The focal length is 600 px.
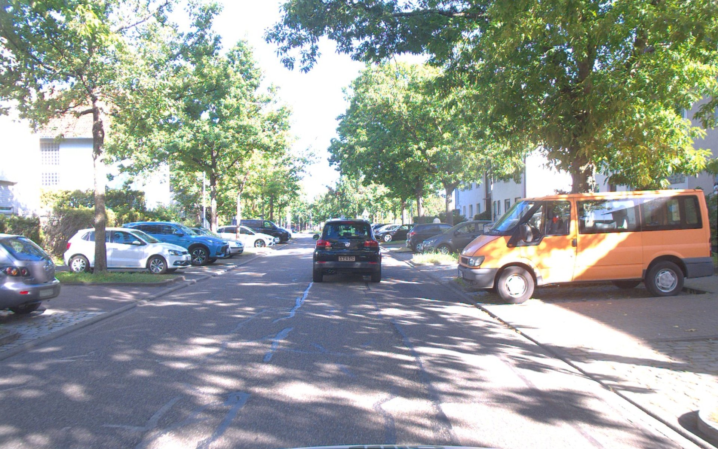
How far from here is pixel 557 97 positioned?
15182 mm

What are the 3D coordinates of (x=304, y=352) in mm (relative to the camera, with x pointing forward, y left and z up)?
(7194, 720, -1491)

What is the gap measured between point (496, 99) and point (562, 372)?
365 inches

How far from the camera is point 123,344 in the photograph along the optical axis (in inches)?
324

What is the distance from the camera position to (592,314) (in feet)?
32.4

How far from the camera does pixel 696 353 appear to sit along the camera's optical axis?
23.1 ft

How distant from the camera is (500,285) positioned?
38.4 feet

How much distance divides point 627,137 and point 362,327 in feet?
25.2

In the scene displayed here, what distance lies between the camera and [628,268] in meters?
11.7

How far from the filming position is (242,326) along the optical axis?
931 centimetres

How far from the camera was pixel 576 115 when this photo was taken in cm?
1500

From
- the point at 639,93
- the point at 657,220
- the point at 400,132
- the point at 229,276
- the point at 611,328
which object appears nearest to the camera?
the point at 611,328

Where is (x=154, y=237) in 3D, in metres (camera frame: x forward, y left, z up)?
(20.86, 7.27, -0.55)

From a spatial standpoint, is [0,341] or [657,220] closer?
[0,341]

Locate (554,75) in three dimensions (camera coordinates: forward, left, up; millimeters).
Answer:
(13549, -4253, 3120)

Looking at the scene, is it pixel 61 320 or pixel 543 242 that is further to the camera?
pixel 543 242

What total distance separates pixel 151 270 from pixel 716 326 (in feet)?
53.3

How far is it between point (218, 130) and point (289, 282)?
13620mm

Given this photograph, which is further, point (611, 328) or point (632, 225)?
point (632, 225)

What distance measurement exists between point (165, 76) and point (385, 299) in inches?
307

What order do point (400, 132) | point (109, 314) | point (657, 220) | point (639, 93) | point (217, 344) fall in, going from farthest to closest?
point (400, 132), point (657, 220), point (639, 93), point (109, 314), point (217, 344)

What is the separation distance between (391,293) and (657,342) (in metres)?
6.57

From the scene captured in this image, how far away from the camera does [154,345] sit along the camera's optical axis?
8.18 meters
